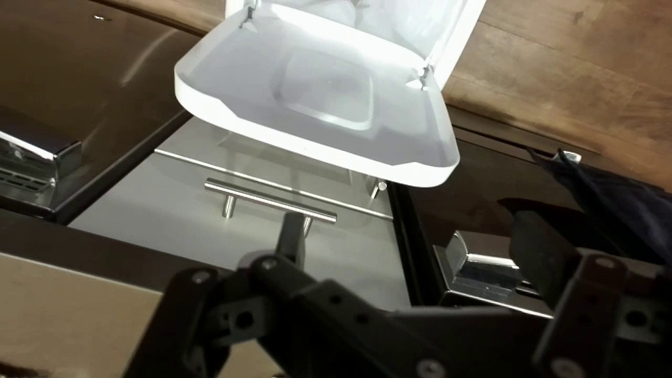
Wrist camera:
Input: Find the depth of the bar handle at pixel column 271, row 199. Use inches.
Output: 14.5 in from the camera.
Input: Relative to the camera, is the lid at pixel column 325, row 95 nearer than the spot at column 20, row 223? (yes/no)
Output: No
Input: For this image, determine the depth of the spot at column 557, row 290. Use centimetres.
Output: I'd estimate 12.9 cm.
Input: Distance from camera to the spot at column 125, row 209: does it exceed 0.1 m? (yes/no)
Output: Yes
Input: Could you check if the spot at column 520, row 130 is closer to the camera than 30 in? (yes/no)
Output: No
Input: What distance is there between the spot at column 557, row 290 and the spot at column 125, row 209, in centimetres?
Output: Around 34.4 cm.
